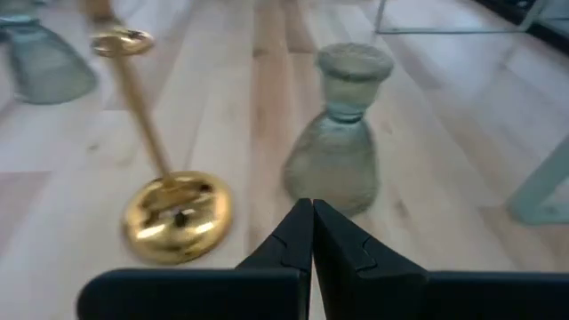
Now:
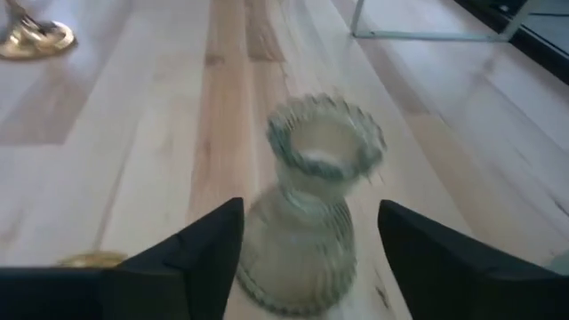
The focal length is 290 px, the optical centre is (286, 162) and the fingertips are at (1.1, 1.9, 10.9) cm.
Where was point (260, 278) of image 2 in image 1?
[307, 188]
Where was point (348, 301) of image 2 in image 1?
[373, 212]
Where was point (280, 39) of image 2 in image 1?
[314, 36]
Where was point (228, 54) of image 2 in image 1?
[271, 48]
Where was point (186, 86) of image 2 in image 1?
[239, 71]
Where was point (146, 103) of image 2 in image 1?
[210, 84]
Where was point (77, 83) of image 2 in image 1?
[158, 70]
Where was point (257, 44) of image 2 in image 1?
[295, 40]
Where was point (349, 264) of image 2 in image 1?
[374, 184]
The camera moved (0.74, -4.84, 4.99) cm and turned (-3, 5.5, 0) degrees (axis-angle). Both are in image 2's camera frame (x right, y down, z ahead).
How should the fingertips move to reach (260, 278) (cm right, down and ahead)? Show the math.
Match in image 1: (307, 188)
Lens distortion: small
Without the rotation = (307, 188) rotated by (3, -5.5, 0) degrees = (279, 173)
Parallax in y = 173 - 278 = -105 px
Pixels from centre = 173 - 162 = 11 px
Depth = (focal length * move down - pixels from centre * move ahead) / parallax = (290 * (-4.84) - 11 * 4.99) / (-105) = (-1403.6 - 54.89) / (-105) = -1458.49 / (-105) = 13.9 cm
Right of the camera = (x - centre x) * depth / focal length = (260 - 286) * 13.9 / 290 = -1.2 cm
Down from the camera = (y - centre y) * depth / focal length = (278 - 162) * 13.9 / 290 = 5.6 cm
Offset = (right, down, depth) - fingertips = (-1.2, 5.6, 13.9) - (1.1, 1.9, 10.9) = (-2.3, 3.7, 3.0) cm
Between the fingers? no
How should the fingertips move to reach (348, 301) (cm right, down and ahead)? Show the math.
Match in image 1: (373, 212)
Lens distortion: small
Without the rotation = (373, 212) rotated by (3, -5.5, 0) degrees = (343, 195)
Parallax in y = 195 - 301 = -106 px
Pixels from centre = 195 - 162 = 33 px
Depth = (focal length * move down - pixels from centre * move ahead) / parallax = (290 * (-4.84) - 33 * 4.99) / (-106) = (-1403.6 - 164.67) / (-106) = -1568.27 / (-106) = 14.8 cm
Right of the camera = (x - centre x) * depth / focal length = (348 - 286) * 14.8 / 290 = 3.2 cm
Down from the camera = (y - centre y) * depth / focal length = (301 - 162) * 14.8 / 290 = 7.1 cm
Offset = (right, down, depth) - fingertips = (3.2, 7.1, 14.8) - (1.1, 1.9, 10.9) = (2.1, 5.2, 3.9) cm
Between the fingers? no
